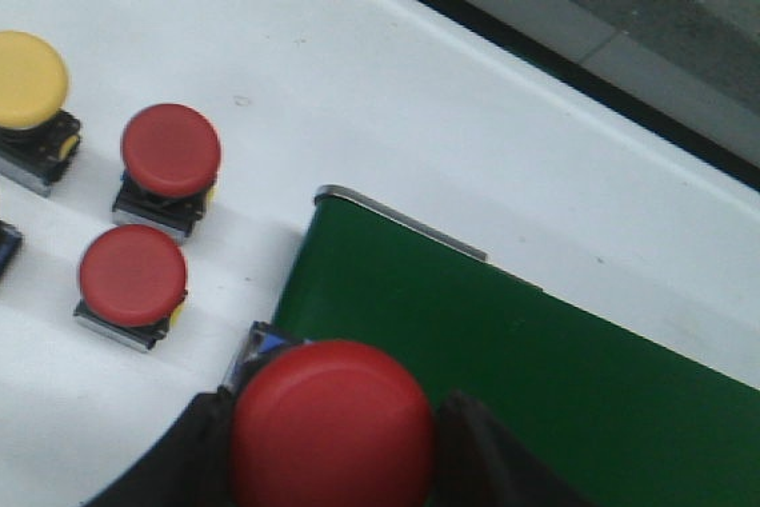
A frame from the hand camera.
Query: If the wrist rolled 180 degrees so the camera is upside down, would the yellow button located at (x=11, y=74) show up to the left or right of the red button located at (x=168, y=147)?
Result: right
Query: Looking from the camera, where would a wedge on the yellow button located at (x=11, y=74) stop it from drifting sideways into the red button located at (x=168, y=147), right or left?
Result: right
